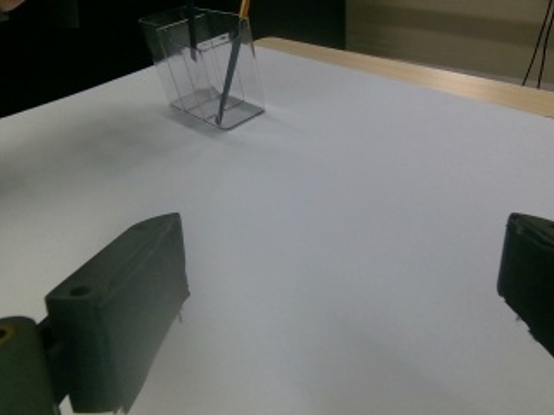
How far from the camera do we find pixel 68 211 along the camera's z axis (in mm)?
336

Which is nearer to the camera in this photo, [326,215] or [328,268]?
[328,268]

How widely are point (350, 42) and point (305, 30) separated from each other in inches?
19.75

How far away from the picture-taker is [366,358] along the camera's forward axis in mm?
186

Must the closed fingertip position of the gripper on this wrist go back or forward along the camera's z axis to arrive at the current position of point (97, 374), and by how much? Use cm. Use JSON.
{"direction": "back", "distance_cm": 4.6}

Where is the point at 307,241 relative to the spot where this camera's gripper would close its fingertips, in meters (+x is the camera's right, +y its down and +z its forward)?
(0.003, 0.017, 0.147)

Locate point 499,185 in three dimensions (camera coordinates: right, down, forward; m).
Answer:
(0.166, -0.016, 0.267)

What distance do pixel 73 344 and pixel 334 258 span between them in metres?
0.19

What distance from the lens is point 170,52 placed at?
0.39 m

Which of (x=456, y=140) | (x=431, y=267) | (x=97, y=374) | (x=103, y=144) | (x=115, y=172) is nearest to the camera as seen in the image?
(x=97, y=374)

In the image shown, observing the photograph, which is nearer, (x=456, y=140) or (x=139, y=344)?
(x=139, y=344)

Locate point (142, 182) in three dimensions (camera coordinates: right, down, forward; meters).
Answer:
(-0.120, -0.023, 0.352)

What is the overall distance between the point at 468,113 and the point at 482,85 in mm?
119

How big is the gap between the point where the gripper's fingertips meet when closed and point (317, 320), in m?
0.11

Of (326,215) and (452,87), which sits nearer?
(326,215)

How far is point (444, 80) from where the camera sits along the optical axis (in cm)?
46.5

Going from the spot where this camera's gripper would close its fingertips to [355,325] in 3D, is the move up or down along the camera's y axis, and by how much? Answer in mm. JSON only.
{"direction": "down", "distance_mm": 58}

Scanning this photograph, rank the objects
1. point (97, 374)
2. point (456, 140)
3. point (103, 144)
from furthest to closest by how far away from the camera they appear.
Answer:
1. point (103, 144)
2. point (456, 140)
3. point (97, 374)

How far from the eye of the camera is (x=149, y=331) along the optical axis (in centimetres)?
7.9

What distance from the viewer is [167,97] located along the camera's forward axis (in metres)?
0.47

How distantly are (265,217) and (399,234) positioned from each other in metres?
0.10

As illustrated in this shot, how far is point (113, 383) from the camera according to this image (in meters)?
0.07

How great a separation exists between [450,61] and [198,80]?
4.376 feet

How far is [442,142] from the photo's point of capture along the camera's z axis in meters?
0.32

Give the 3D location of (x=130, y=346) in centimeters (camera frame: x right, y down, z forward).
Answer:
(-2.6, 2.5, 7.1)

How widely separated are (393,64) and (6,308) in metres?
0.52

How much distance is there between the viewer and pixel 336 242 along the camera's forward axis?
0.826 feet
